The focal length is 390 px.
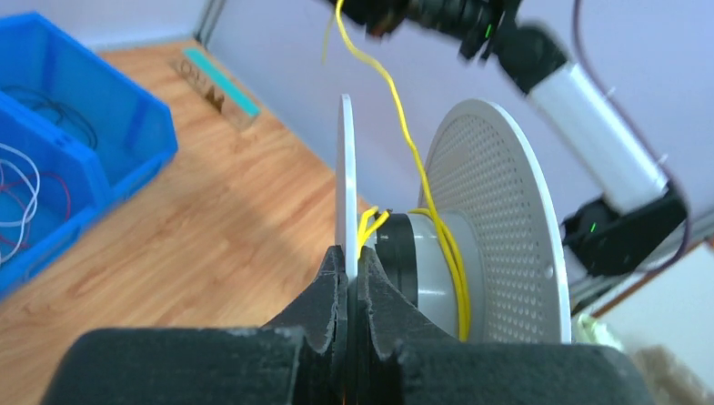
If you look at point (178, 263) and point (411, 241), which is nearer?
point (411, 241)

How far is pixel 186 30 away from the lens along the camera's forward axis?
895mm

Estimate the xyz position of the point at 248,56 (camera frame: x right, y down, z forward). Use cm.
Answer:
(-25.6, -34.4, 93.0)

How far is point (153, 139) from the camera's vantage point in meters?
0.584

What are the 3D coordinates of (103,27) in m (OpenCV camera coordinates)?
(-0.457, -0.314, 0.703)

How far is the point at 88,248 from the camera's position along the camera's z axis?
0.488m

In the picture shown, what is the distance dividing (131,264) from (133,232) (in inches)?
1.96

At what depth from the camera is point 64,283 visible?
44.8 centimetres

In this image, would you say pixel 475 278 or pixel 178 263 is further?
pixel 178 263

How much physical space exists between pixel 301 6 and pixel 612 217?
0.706m

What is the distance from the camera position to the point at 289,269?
2.155 ft

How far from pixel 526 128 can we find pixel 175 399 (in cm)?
83.7

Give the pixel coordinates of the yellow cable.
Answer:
[391,86]

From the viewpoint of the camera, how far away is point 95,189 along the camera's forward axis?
17.82 inches

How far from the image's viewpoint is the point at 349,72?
0.857 m

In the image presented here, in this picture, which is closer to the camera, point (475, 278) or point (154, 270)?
point (475, 278)

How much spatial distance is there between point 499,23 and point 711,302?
940mm

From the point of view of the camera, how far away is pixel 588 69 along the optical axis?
0.694 meters
